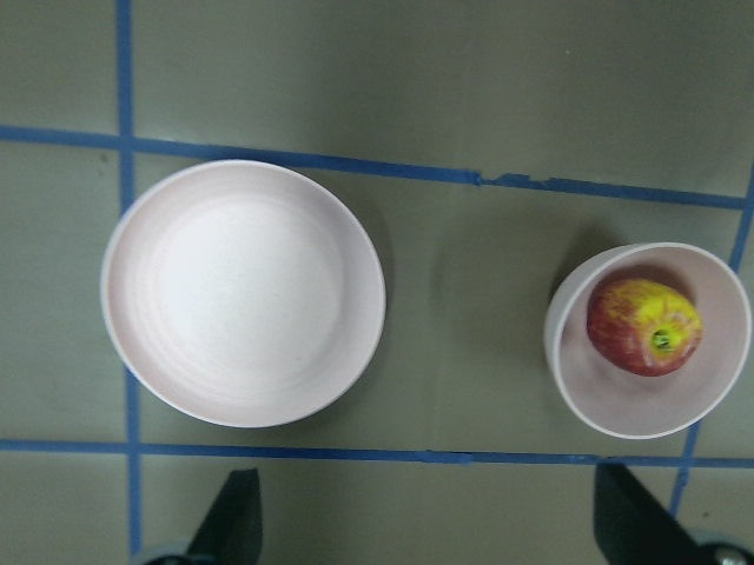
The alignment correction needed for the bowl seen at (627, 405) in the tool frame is 0.188 m to the right and 0.071 m down.
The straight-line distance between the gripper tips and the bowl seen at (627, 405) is 0.342 m.
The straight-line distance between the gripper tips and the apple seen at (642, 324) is 0.292 m.
